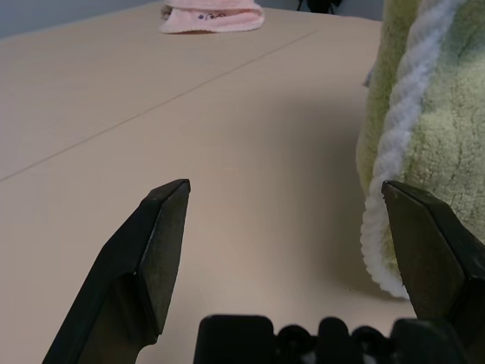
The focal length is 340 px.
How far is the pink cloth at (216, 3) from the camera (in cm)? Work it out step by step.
Physical size ≈ 22.1 cm
Opposite edges: (164, 5), (255, 3)
Apparent size = √((255 − 164)² + (5 − 3)²) = 91 px
Distance = focal length × physical size / apparent size = 340 × 22.1 / 91 = 82.6 cm
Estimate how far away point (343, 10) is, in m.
2.280
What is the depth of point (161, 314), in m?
0.086
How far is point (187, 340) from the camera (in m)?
0.180
